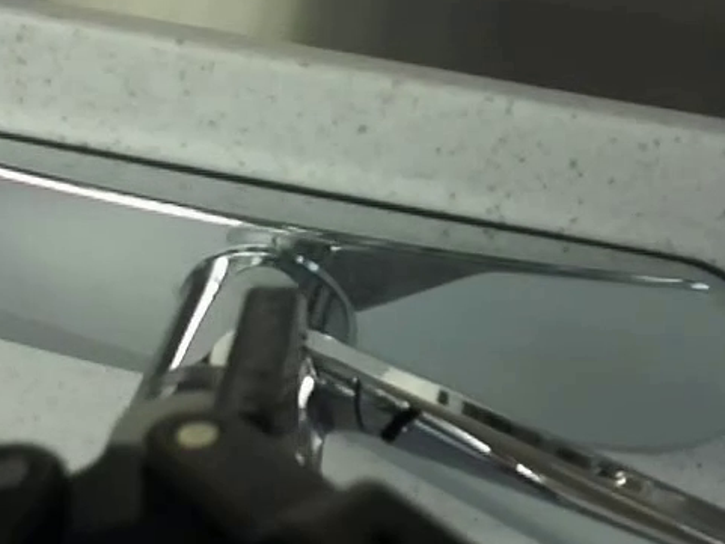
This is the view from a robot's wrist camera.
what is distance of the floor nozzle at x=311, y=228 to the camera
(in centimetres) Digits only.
No floor nozzle in this image.
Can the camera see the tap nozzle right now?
Yes.
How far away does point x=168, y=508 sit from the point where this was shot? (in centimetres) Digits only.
11.2
